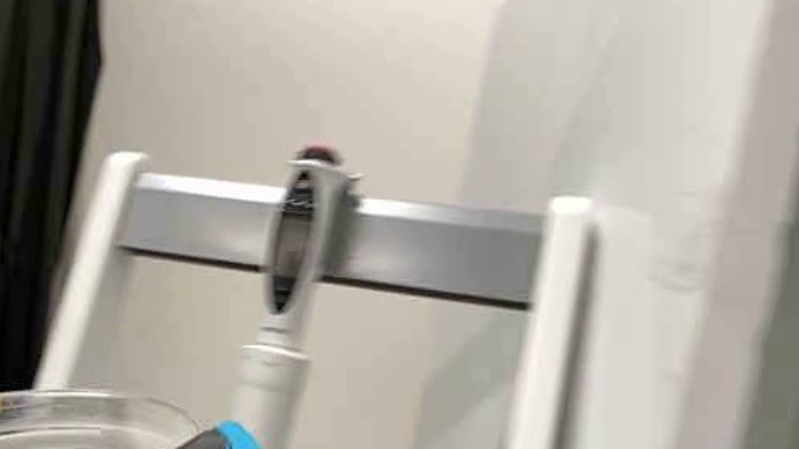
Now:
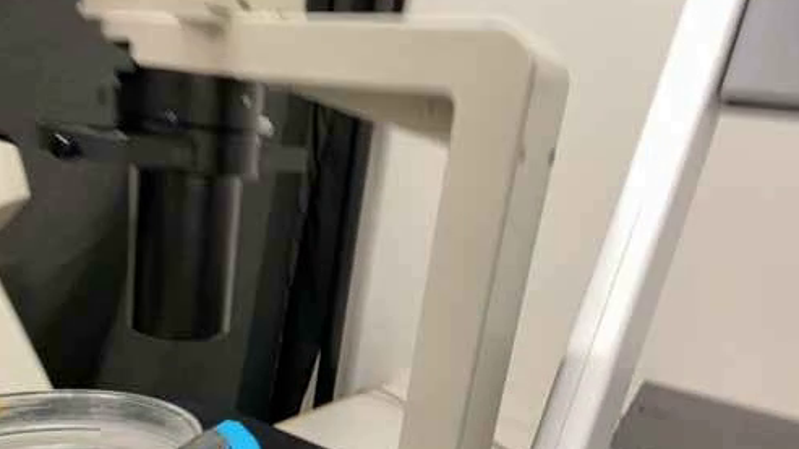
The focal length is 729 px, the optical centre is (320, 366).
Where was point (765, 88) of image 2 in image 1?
[138, 235]
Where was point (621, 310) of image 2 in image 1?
[60, 373]
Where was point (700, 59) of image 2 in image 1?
[101, 216]
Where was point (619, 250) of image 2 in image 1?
[61, 334]
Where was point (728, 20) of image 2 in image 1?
[114, 194]
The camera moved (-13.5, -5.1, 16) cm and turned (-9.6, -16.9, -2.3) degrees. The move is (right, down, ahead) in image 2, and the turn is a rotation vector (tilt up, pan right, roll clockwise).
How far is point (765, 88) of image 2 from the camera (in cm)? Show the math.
Match in image 1: (138, 235)
Lens distortion: small
With the camera's turn undone = (138, 235) rotated by (9.6, 16.9, 2.3) degrees = (362, 106)
Shift in x = 362 - 765 = -403 px
Pixels from centre = 362 - 320 = 42 px
Depth = (focal length × move right - pixels from centre × move ahead) / shift = (729 × (-13.5) - 42 × 16) / (-403) = (-9841.5 - 672) / (-403) = -10513.5 / (-403) = 26.1 cm
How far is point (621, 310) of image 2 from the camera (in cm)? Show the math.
Match in image 1: (60, 373)
Lens distortion: small
With the camera's turn undone = (60, 373) rotated by (9.6, 16.9, 2.3) degrees = (286, 246)
Shift in x = 286 - 621 = -335 px
Pixels from centre = 286 - 320 = -34 px
Depth = (focal length × move right - pixels from centre × move ahead) / shift = (729 × (-13.5) - (-34) × 16) / (-335) = (-9841.5 - (-544)) / (-335) = -9297.5 / (-335) = 27.8 cm
